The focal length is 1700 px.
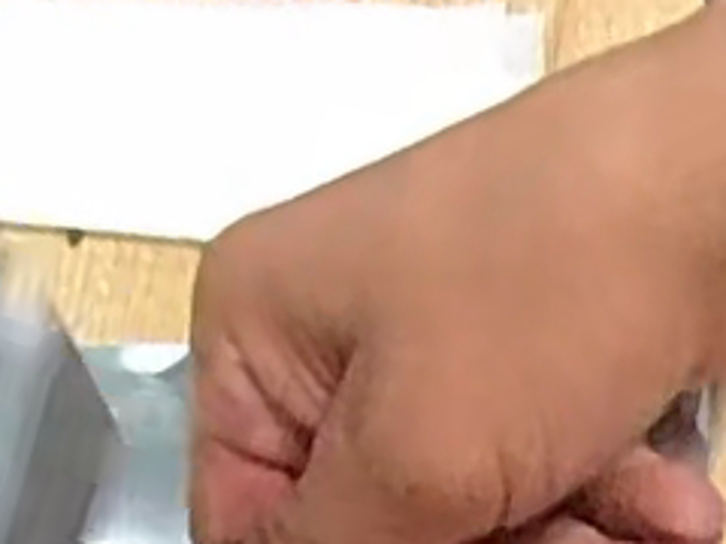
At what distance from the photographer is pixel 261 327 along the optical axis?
0.805 ft

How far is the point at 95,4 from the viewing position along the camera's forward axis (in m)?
0.368

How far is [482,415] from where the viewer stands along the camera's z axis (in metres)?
0.225

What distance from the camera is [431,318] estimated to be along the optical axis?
0.743 ft

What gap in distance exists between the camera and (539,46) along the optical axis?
0.354 meters

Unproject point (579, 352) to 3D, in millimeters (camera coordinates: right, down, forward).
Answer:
(28, 11, 223)

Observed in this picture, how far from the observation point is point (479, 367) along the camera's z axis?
224 mm

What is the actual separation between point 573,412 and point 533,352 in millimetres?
10

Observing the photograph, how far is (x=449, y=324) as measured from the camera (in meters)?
0.225

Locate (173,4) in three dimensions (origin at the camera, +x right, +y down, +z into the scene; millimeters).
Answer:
(-40, -57, 363)

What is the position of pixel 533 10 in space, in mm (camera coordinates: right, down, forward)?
(36, -55, 352)

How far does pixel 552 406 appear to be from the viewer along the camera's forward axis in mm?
224

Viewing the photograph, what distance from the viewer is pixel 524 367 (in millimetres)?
223
